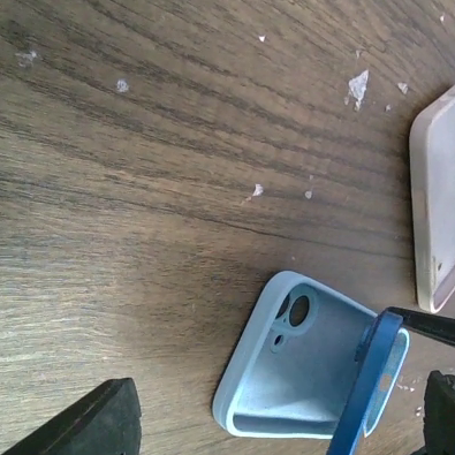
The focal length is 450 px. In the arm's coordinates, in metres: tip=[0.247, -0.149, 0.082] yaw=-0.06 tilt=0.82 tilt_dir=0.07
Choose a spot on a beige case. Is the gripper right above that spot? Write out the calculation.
Beige case: pixel (444, 134)
Spot straight below the gripper: (107, 293)
Offset right in the picture ≈ 0.235 m
Offset up in the picture ≈ 0.029 m
Picture right, in the arm's axes = (cos(yaw), sin(yaw)) = (cos(-0.06), sin(-0.06)) = (0.998, -0.060)
Picture up, in the arm's axes = (-sin(yaw), cos(yaw)) = (0.060, 0.998)
Move = offset right × picture right + offset up × picture up = 0.235 × (0.998, -0.060) + 0.029 × (0.060, 0.998) = (0.236, 0.015) m
New position = tip + move = (0.247, -0.149) + (0.236, 0.015) = (0.483, -0.134) m
Length of the move = √(0.236² + 0.015²) = 0.236 m
Lined up (within 0.02 m)? 0.236 ≥ 0.02, so no
